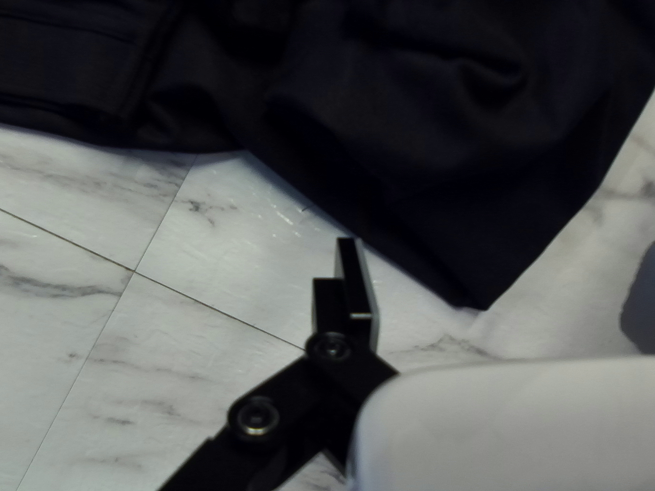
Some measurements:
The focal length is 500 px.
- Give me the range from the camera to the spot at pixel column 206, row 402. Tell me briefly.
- Around 0.250 m.
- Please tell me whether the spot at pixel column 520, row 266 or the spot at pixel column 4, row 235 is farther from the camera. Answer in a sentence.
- The spot at pixel column 520, row 266 is deeper.
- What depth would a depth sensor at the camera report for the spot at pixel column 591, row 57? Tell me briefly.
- Roughly 0.212 m.
